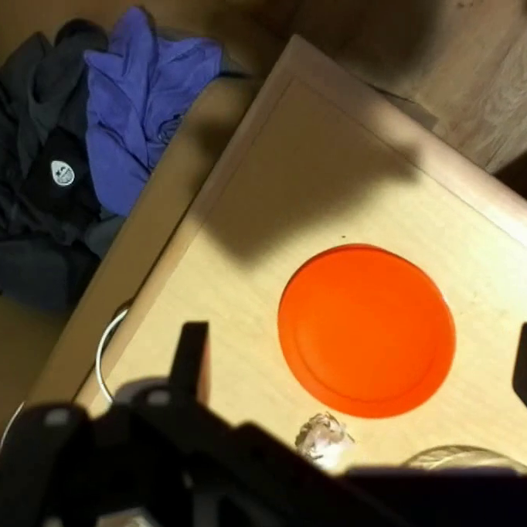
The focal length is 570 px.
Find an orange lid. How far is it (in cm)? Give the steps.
Location: (365, 319)
Opposite edges: (284, 292), (447, 373)
Apparent size = sqrt((447 - 284)^2 + (373 - 292)^2) = 182 px
Actual size: about 15.3 cm
Depth = focal length * actual size / apparent size = 570 * 15.3 / 182 = 47.9 cm
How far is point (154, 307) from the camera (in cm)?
57.4
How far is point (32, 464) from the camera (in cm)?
9.5
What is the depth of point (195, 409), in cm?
11.3
